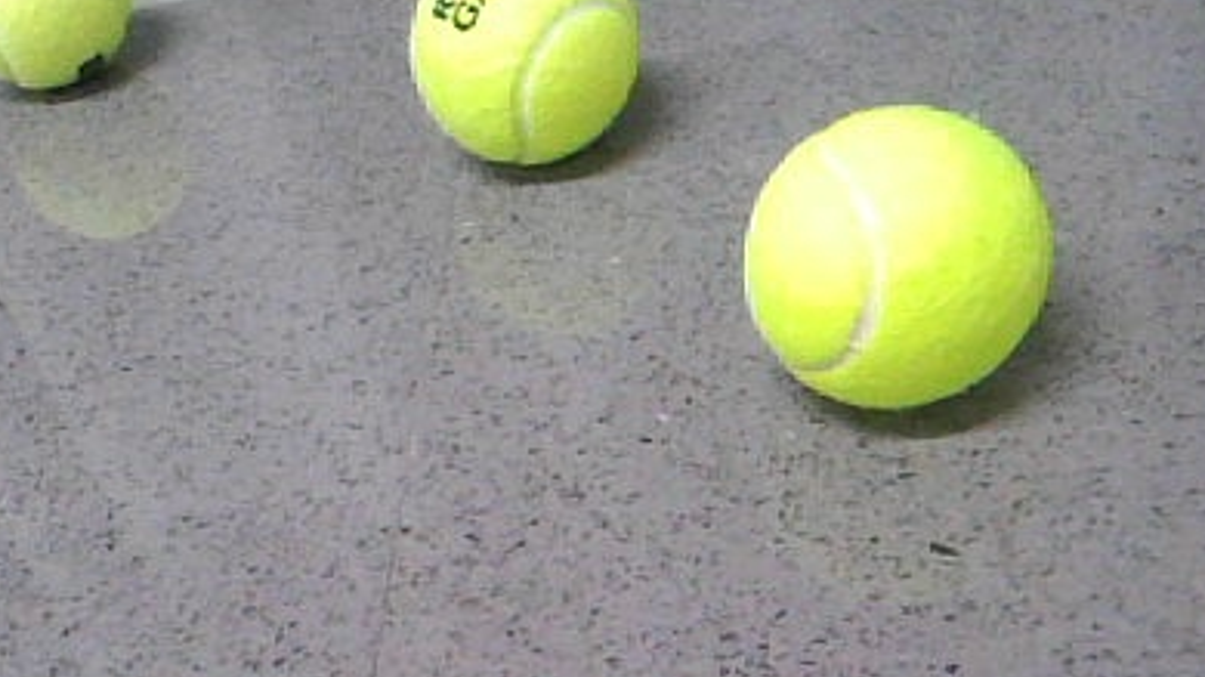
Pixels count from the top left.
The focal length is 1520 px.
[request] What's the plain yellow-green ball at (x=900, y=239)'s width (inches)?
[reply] around 2.6 in
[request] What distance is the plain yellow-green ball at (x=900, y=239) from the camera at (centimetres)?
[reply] around 31.8 cm
